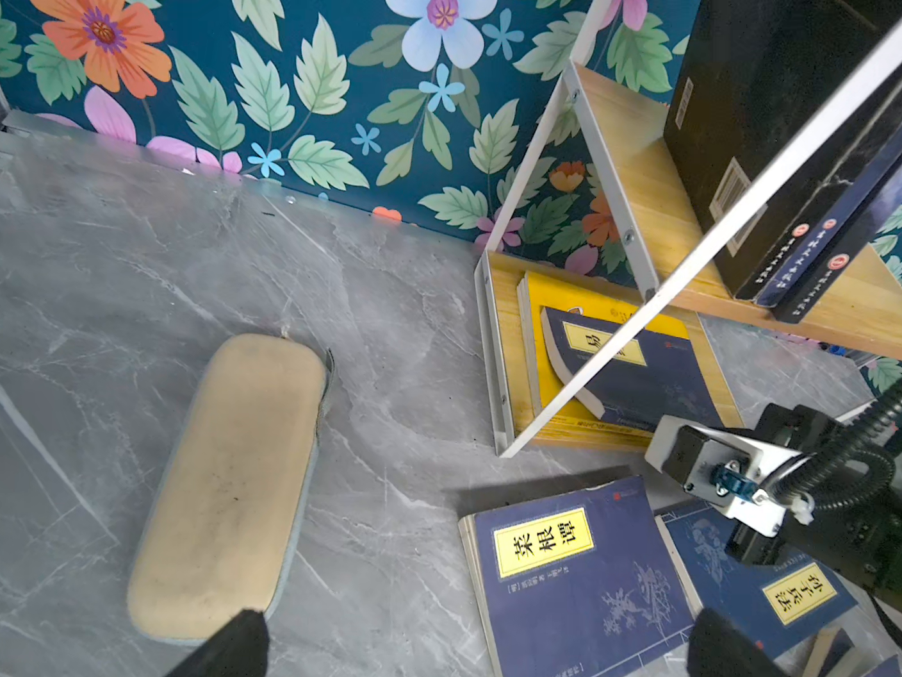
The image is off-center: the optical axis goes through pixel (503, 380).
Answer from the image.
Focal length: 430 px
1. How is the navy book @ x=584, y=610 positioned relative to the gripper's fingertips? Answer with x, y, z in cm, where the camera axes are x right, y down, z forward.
(8.0, 10.7, 23.3)
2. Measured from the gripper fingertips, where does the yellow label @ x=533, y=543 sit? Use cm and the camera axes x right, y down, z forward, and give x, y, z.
(4.1, 5.9, 23.2)
